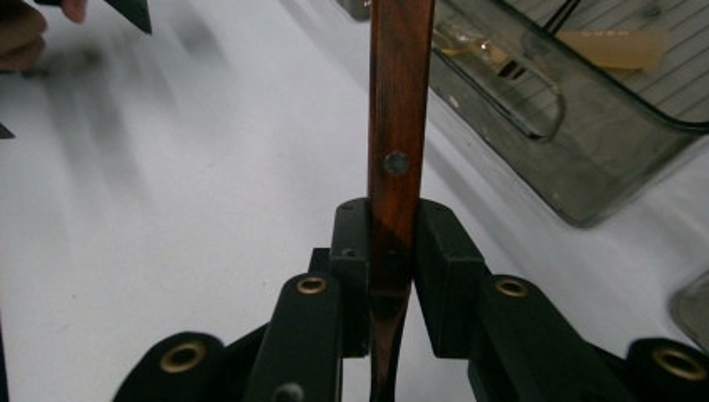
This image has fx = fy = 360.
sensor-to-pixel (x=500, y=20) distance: 0.127 metres.
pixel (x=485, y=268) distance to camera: 0.068 metres.
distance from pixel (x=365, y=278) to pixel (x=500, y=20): 0.109 metres.
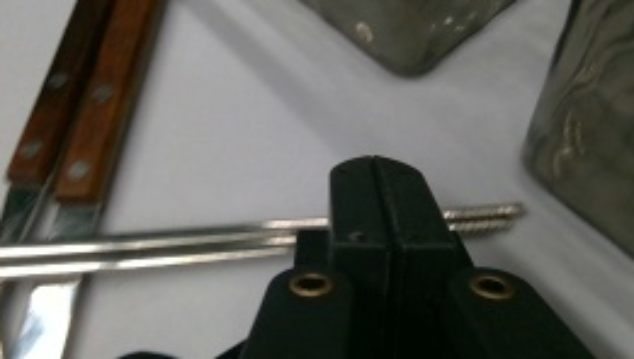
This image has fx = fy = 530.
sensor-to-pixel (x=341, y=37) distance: 0.177 metres.
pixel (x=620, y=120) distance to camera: 0.107 metres.
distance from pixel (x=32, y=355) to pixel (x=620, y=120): 0.151 metres.
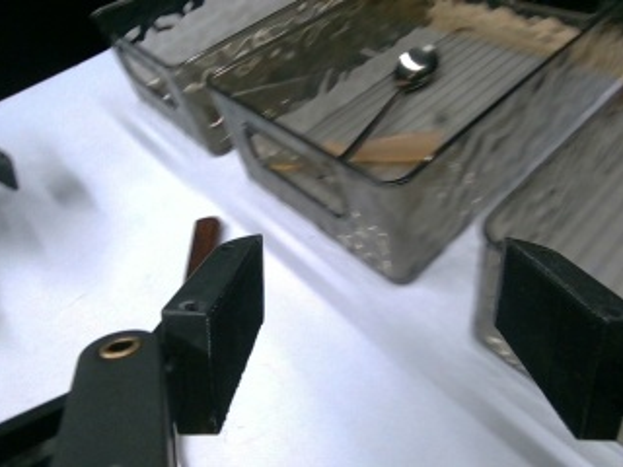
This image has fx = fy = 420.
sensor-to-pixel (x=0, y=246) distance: 0.319 metres.
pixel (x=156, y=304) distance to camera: 0.252 metres.
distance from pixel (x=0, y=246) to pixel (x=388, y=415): 0.299 metres.
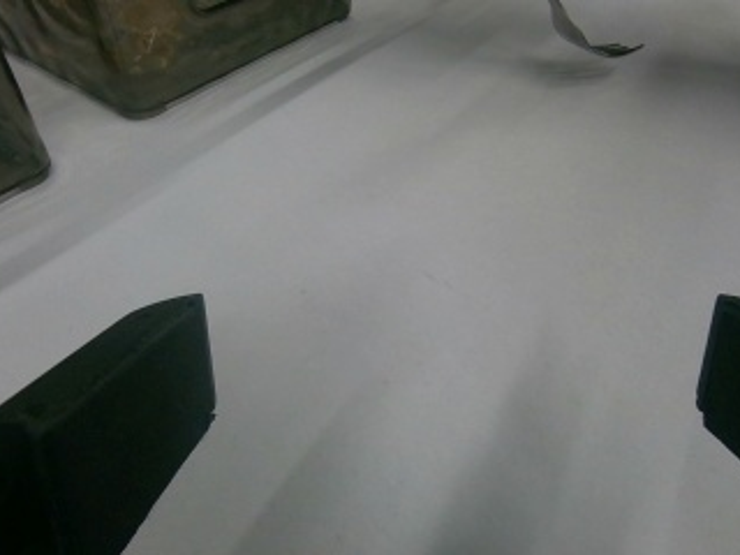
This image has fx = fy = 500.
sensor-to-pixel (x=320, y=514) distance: 0.119 metres.
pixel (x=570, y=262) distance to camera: 0.179 metres.
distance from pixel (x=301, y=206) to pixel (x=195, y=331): 0.111 metres.
